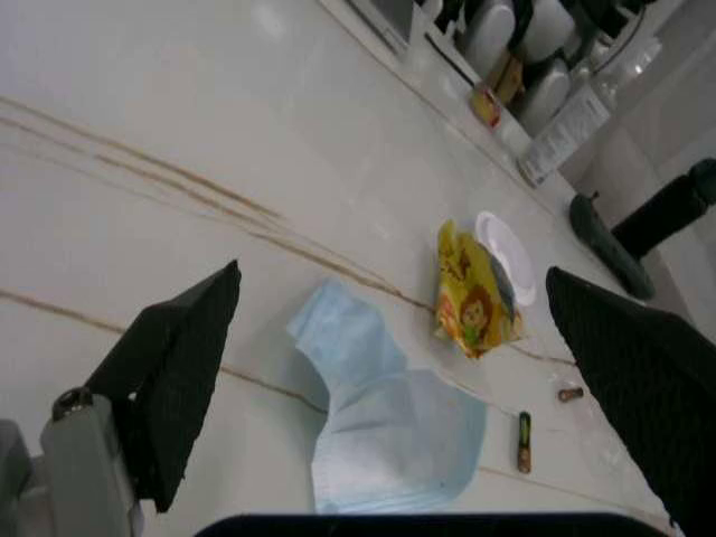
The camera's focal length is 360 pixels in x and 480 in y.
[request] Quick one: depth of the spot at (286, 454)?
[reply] I'd say 18.4 centimetres.
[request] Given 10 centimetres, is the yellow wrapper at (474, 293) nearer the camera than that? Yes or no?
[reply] No
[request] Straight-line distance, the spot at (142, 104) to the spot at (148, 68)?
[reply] ~2.6 centimetres
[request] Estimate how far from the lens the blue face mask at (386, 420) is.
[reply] That's 23.1 centimetres.
